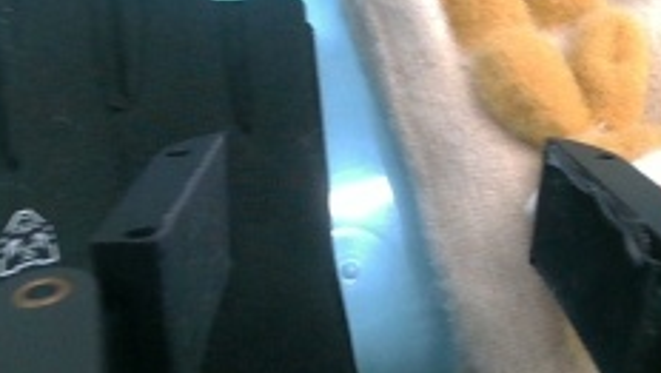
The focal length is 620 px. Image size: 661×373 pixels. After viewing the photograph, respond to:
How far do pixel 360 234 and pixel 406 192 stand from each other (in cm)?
1.7

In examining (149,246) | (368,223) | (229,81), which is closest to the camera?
(149,246)

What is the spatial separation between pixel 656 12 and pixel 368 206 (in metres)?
0.080

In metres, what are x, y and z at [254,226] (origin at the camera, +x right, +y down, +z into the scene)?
(-0.016, 0.008, 0.130)

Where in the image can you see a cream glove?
[537, 357]

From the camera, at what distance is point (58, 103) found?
0.449 ft

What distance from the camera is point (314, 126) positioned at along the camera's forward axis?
144mm

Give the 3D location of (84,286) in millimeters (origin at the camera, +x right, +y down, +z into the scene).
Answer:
(-29, 12, 74)

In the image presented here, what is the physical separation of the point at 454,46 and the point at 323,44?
46 mm

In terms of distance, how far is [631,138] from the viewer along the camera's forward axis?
4.40 inches

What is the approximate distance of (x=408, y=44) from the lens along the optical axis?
5.67 inches

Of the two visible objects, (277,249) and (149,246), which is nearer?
(149,246)

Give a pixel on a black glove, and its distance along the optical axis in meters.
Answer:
[95, 115], 0.136 meters

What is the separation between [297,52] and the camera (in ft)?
0.489

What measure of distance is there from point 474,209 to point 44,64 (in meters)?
0.100

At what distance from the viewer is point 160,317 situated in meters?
0.076

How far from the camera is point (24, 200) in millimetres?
133

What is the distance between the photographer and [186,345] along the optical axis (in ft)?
0.272

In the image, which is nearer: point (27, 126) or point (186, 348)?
point (186, 348)
